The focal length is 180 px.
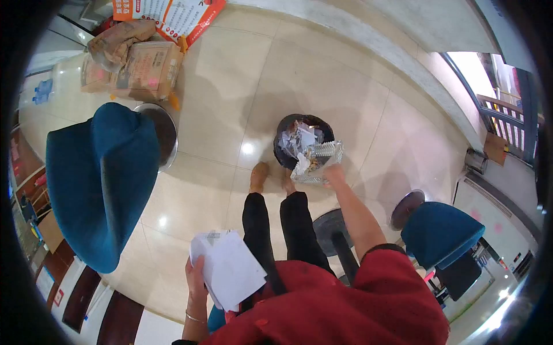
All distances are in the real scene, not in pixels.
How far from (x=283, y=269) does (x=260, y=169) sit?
26.07 inches

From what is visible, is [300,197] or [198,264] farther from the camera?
[300,197]

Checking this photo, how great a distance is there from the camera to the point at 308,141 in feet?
2.637

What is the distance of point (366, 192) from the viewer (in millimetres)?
1207

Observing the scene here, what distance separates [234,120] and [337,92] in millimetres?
613

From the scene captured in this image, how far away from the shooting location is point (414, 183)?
4.016ft

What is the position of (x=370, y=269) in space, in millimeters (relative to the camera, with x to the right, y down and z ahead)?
(143, 160, 219)

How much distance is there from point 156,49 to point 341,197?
107.6 centimetres

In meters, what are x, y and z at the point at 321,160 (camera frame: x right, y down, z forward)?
(0.168, -0.032, 0.702)

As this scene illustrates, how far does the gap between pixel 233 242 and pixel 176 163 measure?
0.923 m

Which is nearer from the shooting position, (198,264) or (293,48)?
(198,264)

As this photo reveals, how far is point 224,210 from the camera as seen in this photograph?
45.36 inches

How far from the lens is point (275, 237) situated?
767 mm

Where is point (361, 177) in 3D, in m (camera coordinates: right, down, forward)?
(0.578, 0.064, 1.157)

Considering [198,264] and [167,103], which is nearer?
[198,264]

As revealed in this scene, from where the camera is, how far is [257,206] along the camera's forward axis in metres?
0.864

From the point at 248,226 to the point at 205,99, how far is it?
2.364 ft

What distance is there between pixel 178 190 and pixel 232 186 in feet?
1.428

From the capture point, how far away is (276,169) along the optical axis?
3.554 feet

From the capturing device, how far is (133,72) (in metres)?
0.599

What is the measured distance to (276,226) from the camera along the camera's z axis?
0.809m
